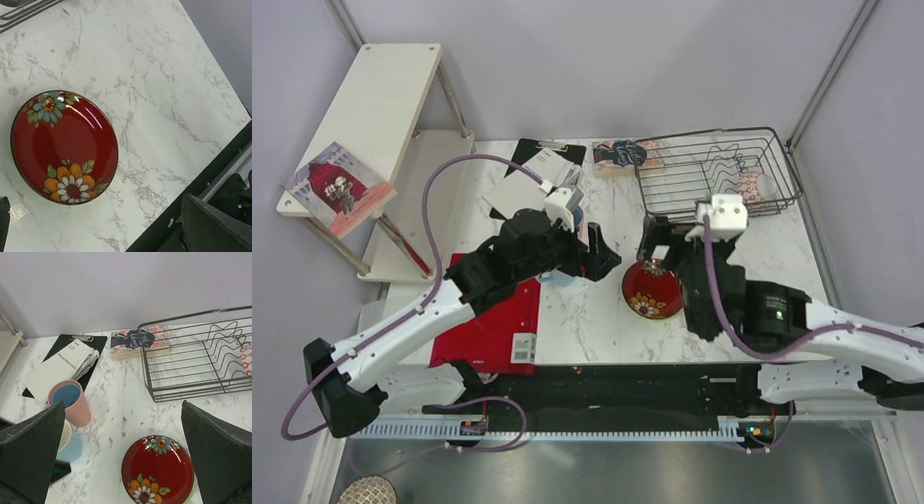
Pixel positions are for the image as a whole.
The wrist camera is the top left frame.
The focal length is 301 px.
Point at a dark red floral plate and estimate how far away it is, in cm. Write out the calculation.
Position in the image: (64, 146)
Edges: (64, 90), (64, 204)
Apparent size = 204 - 90 = 114 px
Real size ≈ 15.8 cm
Depth = focal length * real size / apparent size = 301 * 15.8 / 114 = 41.7 cm
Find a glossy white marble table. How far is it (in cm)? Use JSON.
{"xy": [170, 112], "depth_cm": 54.4}
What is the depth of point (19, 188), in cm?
39.0
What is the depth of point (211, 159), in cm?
57.0
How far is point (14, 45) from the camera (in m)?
0.429
